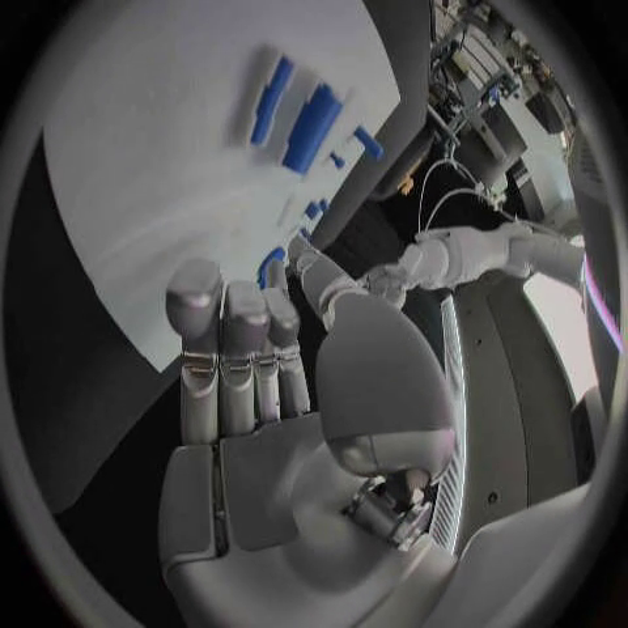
Which is the closer of the two, the spot at <221, 233> or the cylinder near <314, 130>? -> Of the spot at <221, 233> and the cylinder near <314, 130>, the one in front from the camera's view is the cylinder near <314, 130>.
Along the viewing direction, how far away is the spot at <291, 202>? -> The spot at <291, 202> sits 22.2 cm from the camera.
Work out how far the spot at <259, 158> is from the camera's viewpoint. -> Looking through the camera, the spot at <259, 158> is about 12.4 cm away.
What's the straight distance from the spot at <453, 317> over to the cylinder near <314, 130>? -> The 3D distance between the spot at <453, 317> and the cylinder near <314, 130> comes to 334.0 cm.
how much farther is the spot at <338, 151> compared to the spot at <208, 211> -> Behind the spot at <208, 211>, at a greater camera distance, sits the spot at <338, 151>, by 7.2 cm.
